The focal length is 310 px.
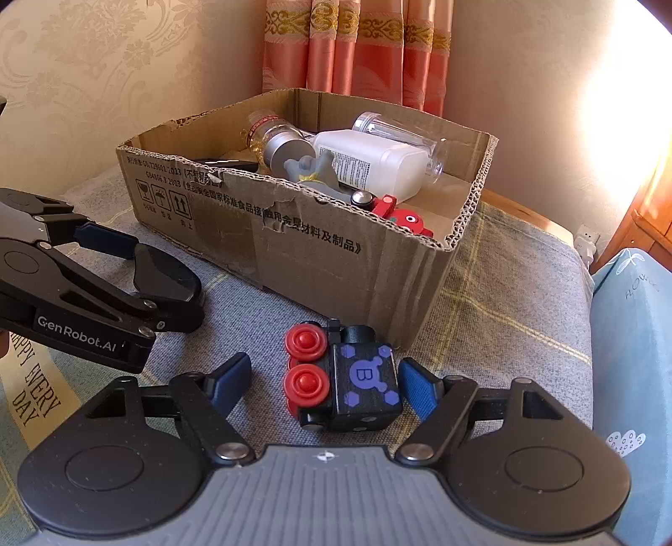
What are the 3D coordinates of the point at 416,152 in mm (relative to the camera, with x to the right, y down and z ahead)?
(73, -107, 225)

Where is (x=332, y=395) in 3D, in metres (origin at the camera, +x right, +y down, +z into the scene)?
(0.003, 0.045, 0.126)

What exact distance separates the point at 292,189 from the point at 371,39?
603 mm

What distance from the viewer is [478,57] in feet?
2.132

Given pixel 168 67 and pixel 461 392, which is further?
pixel 168 67

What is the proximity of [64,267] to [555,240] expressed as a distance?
406 mm

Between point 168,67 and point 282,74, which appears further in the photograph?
point 282,74

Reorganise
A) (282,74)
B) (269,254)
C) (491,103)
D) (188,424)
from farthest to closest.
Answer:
(491,103)
(282,74)
(269,254)
(188,424)

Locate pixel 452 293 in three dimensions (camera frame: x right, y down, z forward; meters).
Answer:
(0.089, 0.004, 0.208)

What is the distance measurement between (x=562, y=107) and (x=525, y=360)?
0.916 m

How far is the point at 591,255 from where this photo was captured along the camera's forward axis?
0.744 meters

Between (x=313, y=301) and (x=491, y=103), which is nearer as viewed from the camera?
(x=313, y=301)

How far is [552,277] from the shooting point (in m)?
0.229

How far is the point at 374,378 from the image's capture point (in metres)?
0.130

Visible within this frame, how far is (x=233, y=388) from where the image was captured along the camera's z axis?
0.377 feet

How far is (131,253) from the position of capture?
206 millimetres

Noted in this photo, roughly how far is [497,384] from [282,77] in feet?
1.759

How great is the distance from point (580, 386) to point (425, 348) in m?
0.122

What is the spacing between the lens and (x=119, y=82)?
0.929 feet

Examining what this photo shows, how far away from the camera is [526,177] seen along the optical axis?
802 millimetres

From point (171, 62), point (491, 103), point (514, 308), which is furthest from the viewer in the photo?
point (491, 103)

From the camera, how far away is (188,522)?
3.6 cm

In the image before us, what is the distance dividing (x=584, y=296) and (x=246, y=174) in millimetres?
297
